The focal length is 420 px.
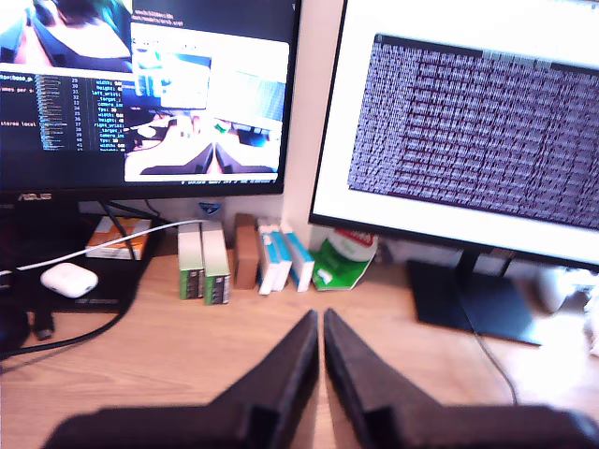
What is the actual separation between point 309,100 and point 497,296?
43.8 cm

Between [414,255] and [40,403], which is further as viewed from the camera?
[414,255]

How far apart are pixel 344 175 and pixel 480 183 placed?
18.0cm

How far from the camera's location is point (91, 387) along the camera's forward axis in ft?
1.44

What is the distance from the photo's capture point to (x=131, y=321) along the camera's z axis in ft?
1.76

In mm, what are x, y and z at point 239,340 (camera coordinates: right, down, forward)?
(-89, 136, 530)

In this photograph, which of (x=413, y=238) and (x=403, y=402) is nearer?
(x=403, y=402)

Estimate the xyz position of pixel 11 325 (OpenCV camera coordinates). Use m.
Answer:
(-0.326, 0.101, 0.465)

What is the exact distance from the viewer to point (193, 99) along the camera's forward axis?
0.55 m

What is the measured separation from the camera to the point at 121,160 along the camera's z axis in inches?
21.38

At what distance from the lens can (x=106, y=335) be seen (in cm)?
51.0

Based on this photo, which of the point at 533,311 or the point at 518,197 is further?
the point at 533,311

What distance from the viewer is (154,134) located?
1.798ft

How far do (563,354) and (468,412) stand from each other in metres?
0.65

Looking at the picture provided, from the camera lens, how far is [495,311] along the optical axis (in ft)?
2.17

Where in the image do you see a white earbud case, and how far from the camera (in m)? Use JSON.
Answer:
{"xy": [68, 278], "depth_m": 0.543}

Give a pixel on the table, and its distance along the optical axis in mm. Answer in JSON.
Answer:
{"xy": [186, 346], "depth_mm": 510}

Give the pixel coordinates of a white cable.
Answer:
[138, 234]

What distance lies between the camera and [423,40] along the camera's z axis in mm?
508

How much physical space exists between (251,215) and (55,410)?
16.16 inches
